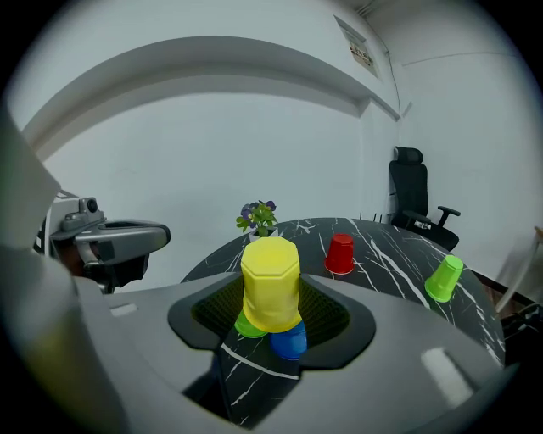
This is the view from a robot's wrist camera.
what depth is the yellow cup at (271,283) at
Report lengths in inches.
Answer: About 3.8 inches
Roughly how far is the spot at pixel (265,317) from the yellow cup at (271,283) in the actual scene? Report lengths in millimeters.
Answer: About 46 millimeters
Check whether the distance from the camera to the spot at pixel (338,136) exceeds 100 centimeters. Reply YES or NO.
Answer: NO
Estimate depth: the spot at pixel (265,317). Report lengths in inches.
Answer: About 4.1 inches
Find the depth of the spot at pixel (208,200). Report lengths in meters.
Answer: About 0.479 meters
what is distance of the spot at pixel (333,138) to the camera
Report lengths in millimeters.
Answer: About 667 millimeters
